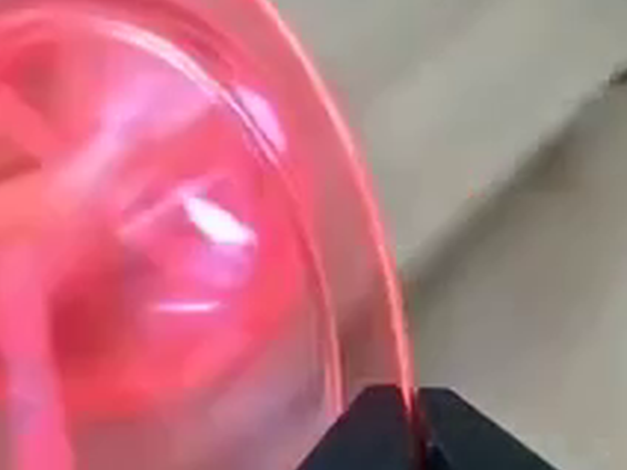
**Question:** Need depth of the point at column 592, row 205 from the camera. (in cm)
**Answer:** Roughly 39.3 centimetres.

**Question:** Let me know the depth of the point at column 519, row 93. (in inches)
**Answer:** 14.3 inches from the camera.

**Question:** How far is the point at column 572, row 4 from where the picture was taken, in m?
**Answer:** Approximately 0.380 metres.

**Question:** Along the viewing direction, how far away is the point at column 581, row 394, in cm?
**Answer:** About 36.5 centimetres.

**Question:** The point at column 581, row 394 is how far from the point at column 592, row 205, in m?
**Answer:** The distance is about 0.080 metres.

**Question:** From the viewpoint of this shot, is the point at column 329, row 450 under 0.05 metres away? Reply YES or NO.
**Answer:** NO

